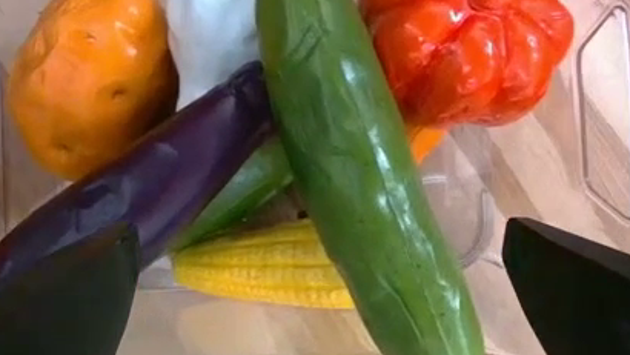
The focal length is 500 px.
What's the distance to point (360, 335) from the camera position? about 26.8 cm
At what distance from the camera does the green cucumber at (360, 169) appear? about 16.0 cm
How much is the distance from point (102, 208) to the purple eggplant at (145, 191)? about 1.7 cm
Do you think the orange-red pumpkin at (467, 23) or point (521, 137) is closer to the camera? the orange-red pumpkin at (467, 23)
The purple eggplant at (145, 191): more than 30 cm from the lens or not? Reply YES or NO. NO
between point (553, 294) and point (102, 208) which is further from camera point (102, 208)
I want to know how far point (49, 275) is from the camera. about 7.5 cm
